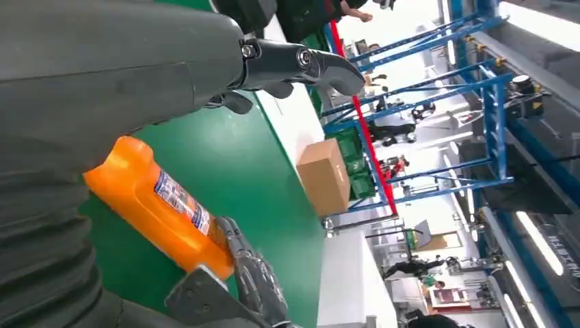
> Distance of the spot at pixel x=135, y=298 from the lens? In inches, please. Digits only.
13.6
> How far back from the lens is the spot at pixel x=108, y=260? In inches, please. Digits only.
12.8
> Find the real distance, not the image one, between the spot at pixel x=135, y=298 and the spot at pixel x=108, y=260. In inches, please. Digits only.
2.2
